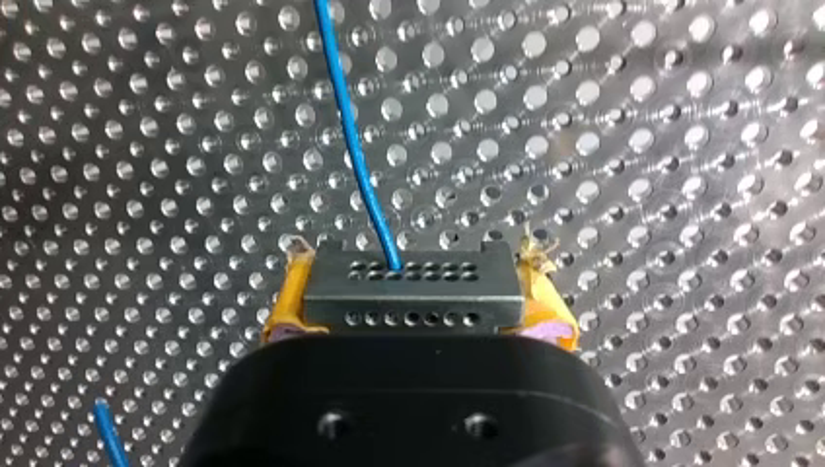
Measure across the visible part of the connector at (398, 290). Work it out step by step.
Actual size ~ 4.6 cm
Edges: (304, 294), (518, 287)
Size in pixels = sqrt((518 - 304)**2 + (294 - 287)**2) = 214 px
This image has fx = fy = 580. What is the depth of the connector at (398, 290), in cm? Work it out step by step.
Distance = focal length * actual size / size in pixels = 580 * 4.6 / 214 = 12.5 cm
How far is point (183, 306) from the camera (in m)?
0.311
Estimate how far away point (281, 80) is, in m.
0.255
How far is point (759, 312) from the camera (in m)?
0.243
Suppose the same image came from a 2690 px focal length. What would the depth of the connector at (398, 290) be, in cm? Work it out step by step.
Distance = focal length * actual size / size in pixels = 2690 * 4.6 / 214 = 57.8 cm
